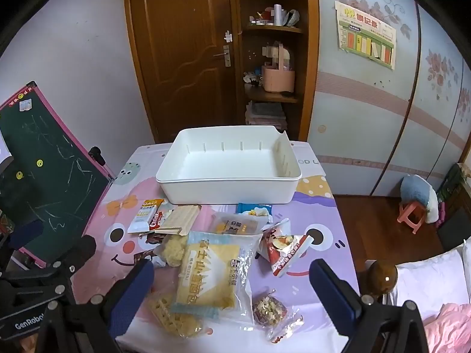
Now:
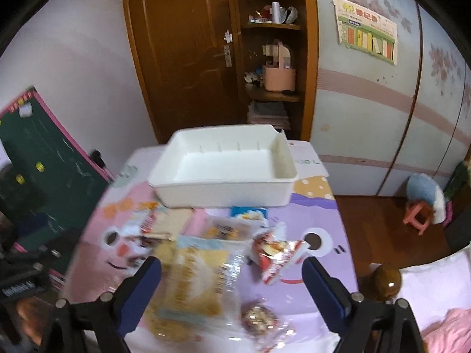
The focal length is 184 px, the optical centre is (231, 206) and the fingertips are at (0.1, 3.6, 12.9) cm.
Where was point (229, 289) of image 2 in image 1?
[242, 281]
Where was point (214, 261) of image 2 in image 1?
[227, 255]
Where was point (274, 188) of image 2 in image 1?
[278, 186]
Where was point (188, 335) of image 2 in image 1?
[200, 328]
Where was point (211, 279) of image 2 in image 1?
[224, 272]
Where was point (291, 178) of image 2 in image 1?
[296, 177]
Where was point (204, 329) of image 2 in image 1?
[217, 322]
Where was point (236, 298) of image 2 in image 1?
[248, 290]
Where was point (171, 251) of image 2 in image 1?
[181, 246]
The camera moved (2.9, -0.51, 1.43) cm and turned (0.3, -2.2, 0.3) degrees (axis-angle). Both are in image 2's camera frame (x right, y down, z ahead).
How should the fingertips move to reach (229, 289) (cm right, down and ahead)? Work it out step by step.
Same point in image 1: (242, 281)
Lens distortion: small
Corrected for the turn = (242, 281) rotated by (-0.3, 2.2, -0.3) degrees = (250, 282)
Disparity in x = 250 - 229 = 21 px
Pixels from centre = 250 - 231 = 19 px
Depth = (focal length * move right - pixels from centre * move ahead) / disparity = (184 * 2.9 - 19 * 1.43) / 21 = (533.6 - 27.17) / 21 = 506.43 / 21 = 24.1 cm
Right of the camera: about -0.3 cm
Down from the camera: about 11.8 cm
Offset = (right, down, depth) - fingertips = (-0.3, 11.8, 24.1) - (0.1, 3.6, 12.9) = (-0.4, 8.2, 11.2) cm
If I closed now, would that point be between the fingertips? no
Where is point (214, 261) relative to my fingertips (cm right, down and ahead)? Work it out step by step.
Same point in image 1: (227, 255)
Lens distortion: small
Corrected for the turn = (227, 255) rotated by (-0.3, 2.2, -0.3) degrees = (234, 256)
Disparity in x = 234 - 214 = 20 px
Pixels from centre = 234 - 231 = 3 px
Depth = (focal length * move right - pixels from centre * move ahead) / disparity = (184 * 2.9 - 3 * 1.43) / 20 = (533.6 - 4.29) / 20 = 529.31 / 20 = 26.5 cm
Right of the camera: about -2.5 cm
Down from the camera: about 8.2 cm
Offset = (right, down, depth) - fingertips = (-2.5, 8.2, 26.5) - (0.1, 3.6, 12.9) = (-2.6, 4.6, 13.6) cm
If I closed now, would that point be between the fingertips? no
